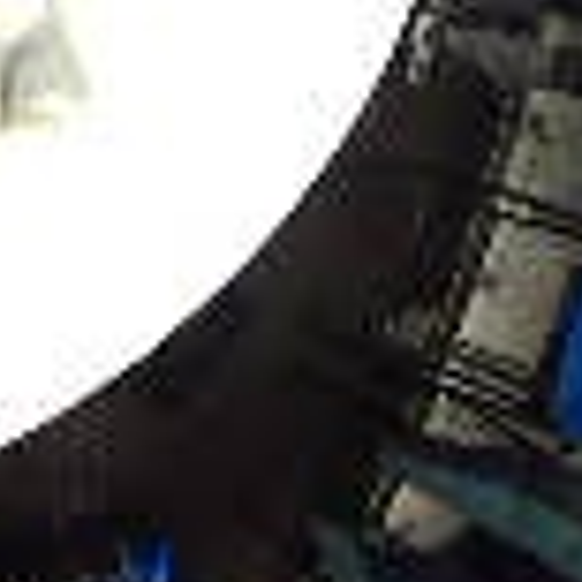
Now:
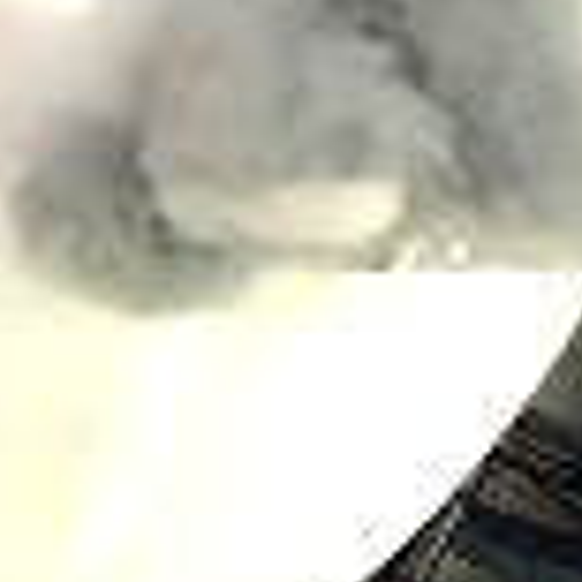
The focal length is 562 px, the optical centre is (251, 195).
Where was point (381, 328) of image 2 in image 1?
[51, 184]
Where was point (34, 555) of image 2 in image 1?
out of view
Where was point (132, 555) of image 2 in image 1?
out of view
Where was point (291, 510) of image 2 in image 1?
[12, 298]
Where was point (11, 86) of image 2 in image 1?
out of view
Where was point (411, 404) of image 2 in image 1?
[97, 239]
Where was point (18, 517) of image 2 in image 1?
out of view
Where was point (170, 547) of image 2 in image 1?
out of view
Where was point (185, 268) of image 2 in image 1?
out of view
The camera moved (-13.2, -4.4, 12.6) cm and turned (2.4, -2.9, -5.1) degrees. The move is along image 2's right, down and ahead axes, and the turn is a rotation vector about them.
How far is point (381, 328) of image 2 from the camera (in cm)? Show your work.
In image 1: (51, 184)
Lens distortion: too large to triangulate
Depth ≈ 16.9 cm
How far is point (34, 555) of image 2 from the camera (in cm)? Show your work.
In image 1: out of view, so can't triangulate
Depth ≈ 11.4 cm
